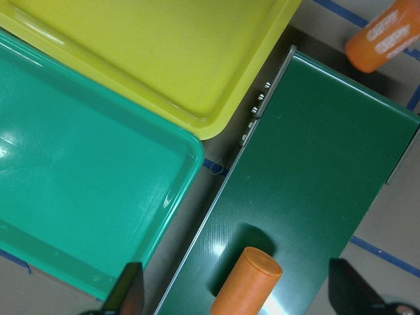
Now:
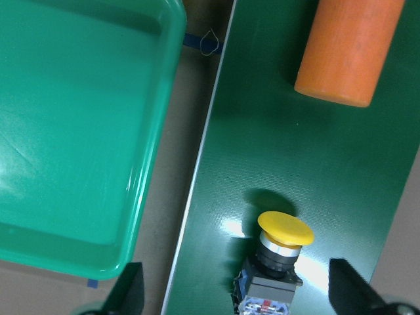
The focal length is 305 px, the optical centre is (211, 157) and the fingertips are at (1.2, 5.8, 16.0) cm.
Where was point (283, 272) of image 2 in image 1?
out of view
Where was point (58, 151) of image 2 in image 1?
[102, 211]
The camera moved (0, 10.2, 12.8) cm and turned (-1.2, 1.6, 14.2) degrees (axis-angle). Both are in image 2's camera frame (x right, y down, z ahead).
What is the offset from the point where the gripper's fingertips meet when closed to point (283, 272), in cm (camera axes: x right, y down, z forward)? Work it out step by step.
In image 1: out of view, so can't triangulate
Depth ≈ 20.9 cm
Right of the camera = (x − centre x) × depth ÷ focal length = (283 − 211) × 20.9 ÷ 305 = 4.9 cm
Down from the camera = (y − centre y) × depth ÷ focal length = (272 − 157) × 20.9 ÷ 305 = 7.9 cm
Offset = (right, down, depth) − fingertips = (4.9, 7.9, 20.9) − (1.2, 5.8, 16.0) = (3.7, 2.1, 4.9) cm
If I closed now, would that point be between the fingertips? no
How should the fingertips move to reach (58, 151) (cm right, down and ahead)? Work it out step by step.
In image 1: (102, 211)
Lens distortion: small
With the camera's turn undone = (102, 211) rotated by (1.2, -1.6, -14.2) degrees = (109, 231)
Disparity in y = 231 − 151 = 80 px
Pixels from centre = 231 − 157 = 74 px
Depth = (focal length × move down − pixels from centre × move ahead) ÷ disparity = (305 × 10.2 − 74 × 12.8) ÷ 80 = (3111 − 947.2) ÷ 80 = 2163.8 ÷ 80 = 27.0 cm
Right of the camera = (x − centre x) × depth ÷ focal length = (58 − 211) × 27.0 ÷ 305 = -13.5 cm
Down from the camera = (y − centre y) × depth ÷ focal length = (151 − 157) × 27.0 ÷ 305 = -0.5 cm
Offset = (right, down, depth) − fingertips = (-13.5, -0.5, 27.0) − (1.2, 5.8, 16.0) = (-14.7, -6.3, 11.0) cm
If I closed now, would that point be between the fingertips? no
